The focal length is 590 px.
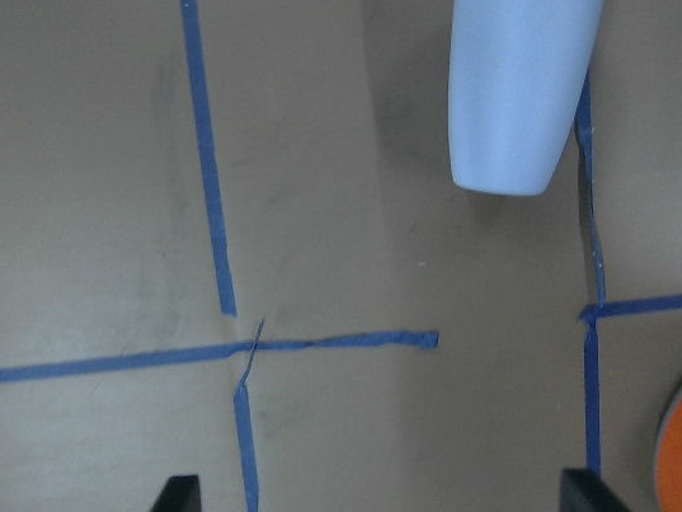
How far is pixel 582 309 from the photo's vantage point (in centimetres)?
39.2

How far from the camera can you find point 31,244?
37.5 cm

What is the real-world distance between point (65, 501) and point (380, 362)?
0.24 meters

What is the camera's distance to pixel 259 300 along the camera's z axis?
38.5 cm

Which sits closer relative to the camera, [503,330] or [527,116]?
[527,116]

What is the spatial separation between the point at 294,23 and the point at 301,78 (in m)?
0.03

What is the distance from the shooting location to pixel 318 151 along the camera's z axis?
0.37m

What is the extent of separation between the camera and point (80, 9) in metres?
0.35

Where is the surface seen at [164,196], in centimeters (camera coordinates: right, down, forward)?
(-11.2, -3.8, 37.3)

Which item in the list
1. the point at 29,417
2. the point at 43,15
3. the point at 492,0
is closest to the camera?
the point at 492,0

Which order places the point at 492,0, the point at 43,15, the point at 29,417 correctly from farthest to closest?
1. the point at 29,417
2. the point at 43,15
3. the point at 492,0

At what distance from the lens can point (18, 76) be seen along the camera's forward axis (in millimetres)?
360

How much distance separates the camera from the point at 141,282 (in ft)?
1.25

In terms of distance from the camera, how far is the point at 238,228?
0.38 m

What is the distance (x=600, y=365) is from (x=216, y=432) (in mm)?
265

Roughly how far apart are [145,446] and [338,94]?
0.878 ft

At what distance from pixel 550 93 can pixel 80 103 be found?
276mm

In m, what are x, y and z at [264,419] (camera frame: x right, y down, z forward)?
(-0.052, 0.112, 0.398)

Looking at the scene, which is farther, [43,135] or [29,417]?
[29,417]

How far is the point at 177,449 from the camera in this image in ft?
1.31

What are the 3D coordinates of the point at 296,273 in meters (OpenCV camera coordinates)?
(-0.029, 0.012, 0.383)

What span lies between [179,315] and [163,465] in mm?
107
